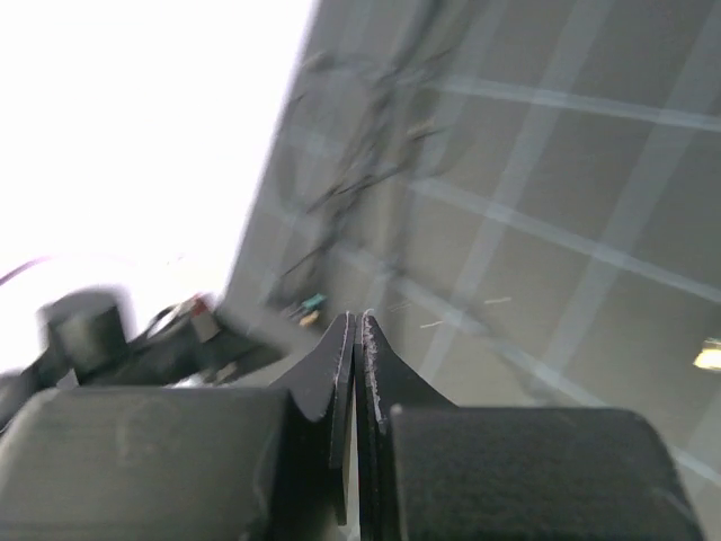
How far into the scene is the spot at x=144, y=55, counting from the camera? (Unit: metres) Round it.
It's about 0.59 metres away.

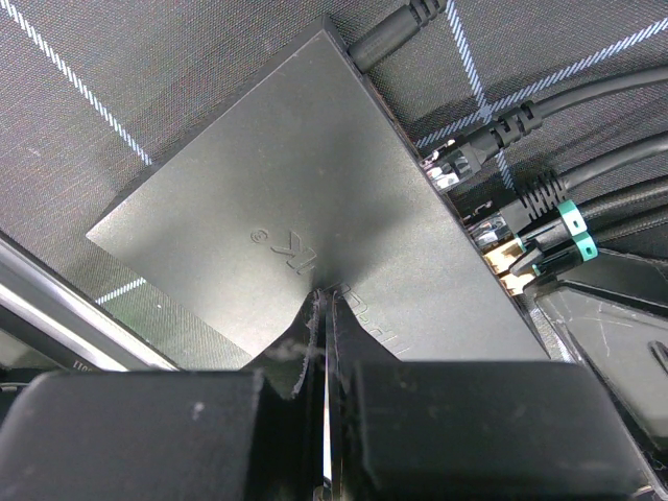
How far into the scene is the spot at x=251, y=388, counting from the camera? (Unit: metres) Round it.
It's about 0.03 metres away.

